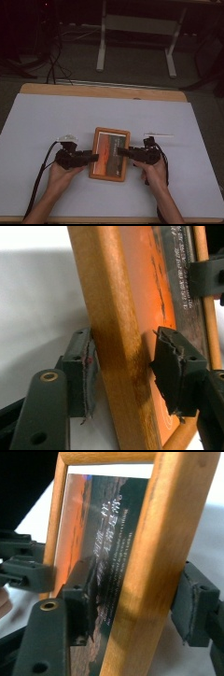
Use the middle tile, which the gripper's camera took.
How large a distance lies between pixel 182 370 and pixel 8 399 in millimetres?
89

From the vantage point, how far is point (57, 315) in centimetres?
15.2

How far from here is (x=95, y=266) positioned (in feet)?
0.269

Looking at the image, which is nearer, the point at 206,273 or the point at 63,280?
the point at 206,273

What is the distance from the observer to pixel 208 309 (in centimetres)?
16.9

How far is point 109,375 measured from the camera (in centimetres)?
9.4

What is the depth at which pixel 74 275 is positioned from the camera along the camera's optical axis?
7.35 inches

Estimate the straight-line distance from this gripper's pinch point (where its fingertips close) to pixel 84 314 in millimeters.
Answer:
66

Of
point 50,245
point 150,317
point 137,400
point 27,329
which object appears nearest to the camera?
point 137,400

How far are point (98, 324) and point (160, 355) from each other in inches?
1.23

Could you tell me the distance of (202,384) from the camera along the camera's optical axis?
7.5 centimetres

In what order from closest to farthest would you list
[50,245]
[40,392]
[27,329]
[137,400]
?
[40,392] → [137,400] → [27,329] → [50,245]

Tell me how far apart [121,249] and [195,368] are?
54 mm

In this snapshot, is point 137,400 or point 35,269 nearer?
point 137,400

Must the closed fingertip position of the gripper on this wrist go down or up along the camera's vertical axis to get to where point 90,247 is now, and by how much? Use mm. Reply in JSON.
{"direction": "up", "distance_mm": 38}

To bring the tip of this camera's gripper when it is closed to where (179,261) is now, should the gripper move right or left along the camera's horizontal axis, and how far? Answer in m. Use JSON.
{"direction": "right", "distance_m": 0.043}

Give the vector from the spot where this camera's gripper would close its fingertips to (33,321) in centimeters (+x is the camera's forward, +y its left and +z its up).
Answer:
(2.7, 6.1, 1.3)

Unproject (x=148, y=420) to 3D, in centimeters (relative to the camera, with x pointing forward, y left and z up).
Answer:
(9.3, -1.6, -3.8)

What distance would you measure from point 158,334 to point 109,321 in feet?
0.088

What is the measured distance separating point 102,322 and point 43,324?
69 mm

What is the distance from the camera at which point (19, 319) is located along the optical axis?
0.133 m

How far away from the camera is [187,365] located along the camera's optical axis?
7.4 centimetres

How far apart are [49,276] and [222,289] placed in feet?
0.448

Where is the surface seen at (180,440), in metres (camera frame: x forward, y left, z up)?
(0.122, -0.041, -0.061)

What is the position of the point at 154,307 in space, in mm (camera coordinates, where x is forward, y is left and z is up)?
(115, -24, 17)

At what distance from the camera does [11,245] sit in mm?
165
